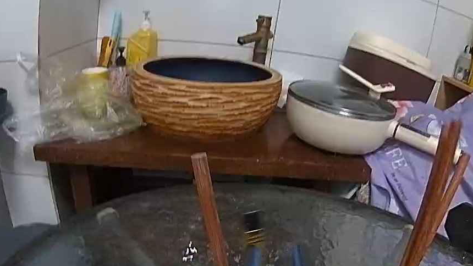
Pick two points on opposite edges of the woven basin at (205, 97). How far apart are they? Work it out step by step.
Actual size ≈ 35.9 cm
Opposite edges: (130, 95), (279, 101)
Apparent size = sqrt((279 - 130)^2 + (101 - 95)^2) = 149 px
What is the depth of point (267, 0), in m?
1.000
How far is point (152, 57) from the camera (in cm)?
88.8
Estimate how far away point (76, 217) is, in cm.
44.7
